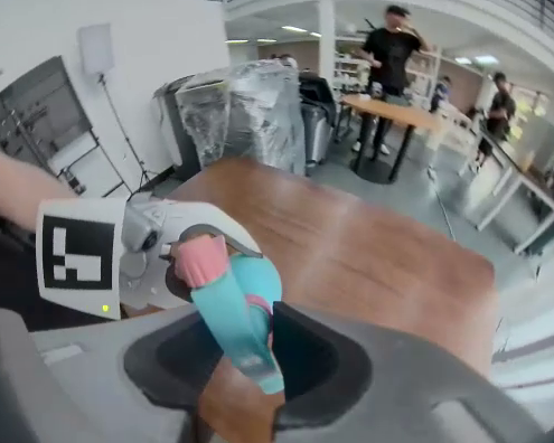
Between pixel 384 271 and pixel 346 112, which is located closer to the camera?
pixel 384 271

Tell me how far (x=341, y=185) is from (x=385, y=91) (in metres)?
1.086

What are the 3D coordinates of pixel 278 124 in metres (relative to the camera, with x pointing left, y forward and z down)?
(-0.017, 0.827, -0.513)

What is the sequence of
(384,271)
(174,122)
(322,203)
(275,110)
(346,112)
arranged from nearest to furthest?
(384,271), (322,203), (275,110), (174,122), (346,112)

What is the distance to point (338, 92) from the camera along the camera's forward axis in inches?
115.55

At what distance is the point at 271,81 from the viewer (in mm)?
662

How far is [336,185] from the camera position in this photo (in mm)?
1610

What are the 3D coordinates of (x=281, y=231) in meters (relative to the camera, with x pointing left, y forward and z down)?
(-0.011, 0.391, 0.022)

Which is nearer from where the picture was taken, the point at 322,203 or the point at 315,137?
the point at 322,203

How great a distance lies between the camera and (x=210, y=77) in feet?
2.039

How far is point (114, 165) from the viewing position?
1.115 m

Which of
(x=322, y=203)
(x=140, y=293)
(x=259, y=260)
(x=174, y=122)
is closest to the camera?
(x=140, y=293)

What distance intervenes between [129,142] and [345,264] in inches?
73.83

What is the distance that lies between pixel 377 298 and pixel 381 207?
246 mm

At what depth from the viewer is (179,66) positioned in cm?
123.2

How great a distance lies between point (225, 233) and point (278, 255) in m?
0.205

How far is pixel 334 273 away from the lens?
0.325 meters

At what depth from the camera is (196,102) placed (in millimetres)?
648

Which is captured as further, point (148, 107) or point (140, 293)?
point (148, 107)

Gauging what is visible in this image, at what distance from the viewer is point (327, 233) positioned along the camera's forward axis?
38.5 cm

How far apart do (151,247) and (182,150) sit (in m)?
1.625

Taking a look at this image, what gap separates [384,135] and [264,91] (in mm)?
1713

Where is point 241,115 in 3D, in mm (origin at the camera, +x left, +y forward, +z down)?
(155, 694, -493)
